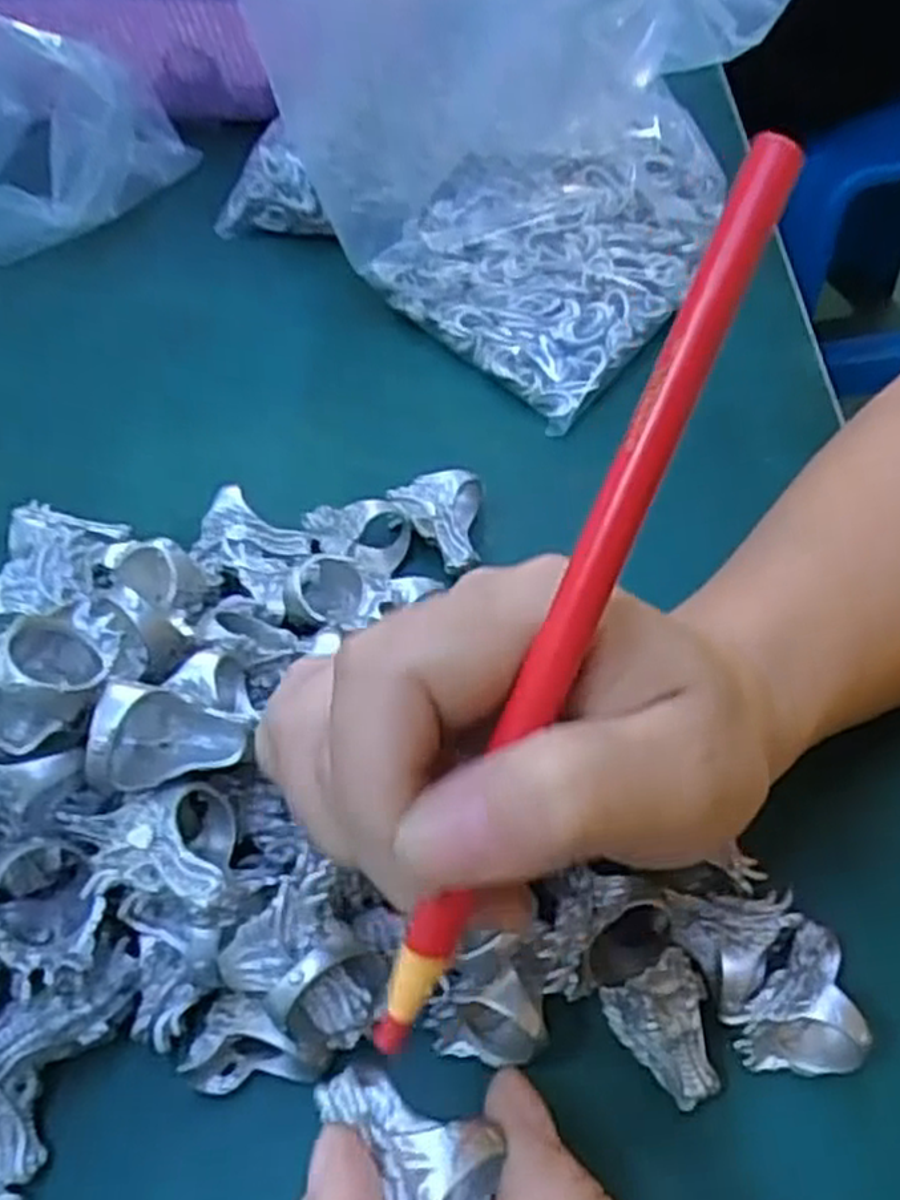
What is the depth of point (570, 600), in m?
0.163
